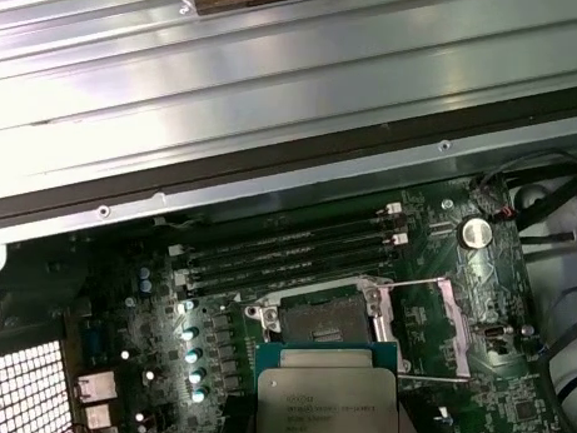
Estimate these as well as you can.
Q1. Let me know the depth of the cpu cover at pixel [461, 334]. No need to be exact. Answer in a sentence.
A1. Relative to the camera, the cpu cover at pixel [461, 334] sits at a depth of 283 mm.

Q2. Less than 600 mm from the camera: is that where the point at [575, 64] is?
A2. Yes

Q3. From this vantage point, how far off is the point at [263, 163]? No need to be exact. Answer in a sentence.
A3. The camera sees the point at [263, 163] at a depth of 197 mm.

Q4. Compute the depth of the point at [369, 346] in camera coordinates. No need to be exact. Answer in a sentence.
A4. The distance between the lens and the point at [369, 346] is 156 mm.

Q5. How far is the point at [459, 408] from me, looking through this camera? No need to be exact. Answer in a sentence.
A5. The distance between the camera and the point at [459, 408] comes out to 328 mm.

Q6. Which of the point at [205, 165] and the point at [112, 292] is at the front, depth-wise? Answer in a sentence.
A6. In this photo, of the point at [205, 165] and the point at [112, 292], the one closer to the camera is the point at [205, 165].

